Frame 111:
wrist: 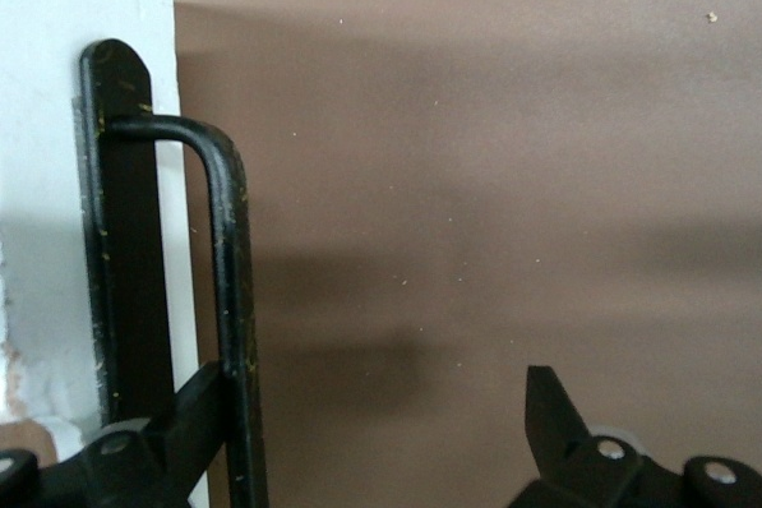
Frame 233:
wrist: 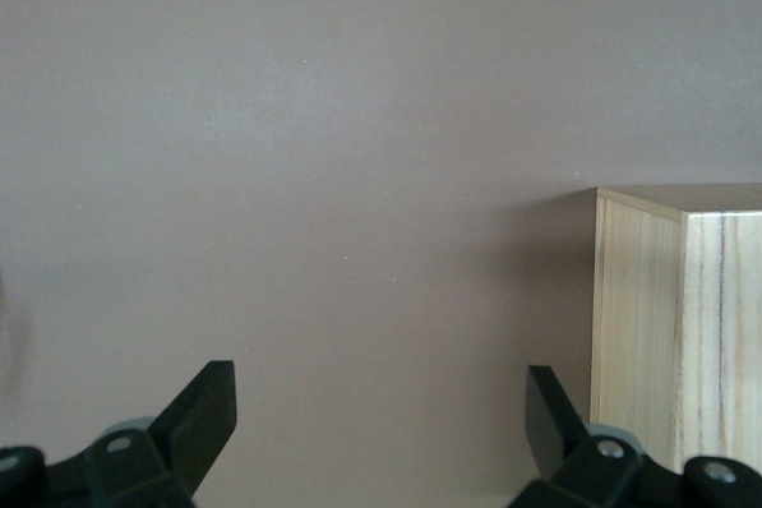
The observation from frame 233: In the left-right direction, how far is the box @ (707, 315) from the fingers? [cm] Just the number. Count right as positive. 25.2
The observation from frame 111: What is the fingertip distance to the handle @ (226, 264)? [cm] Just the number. 6.8
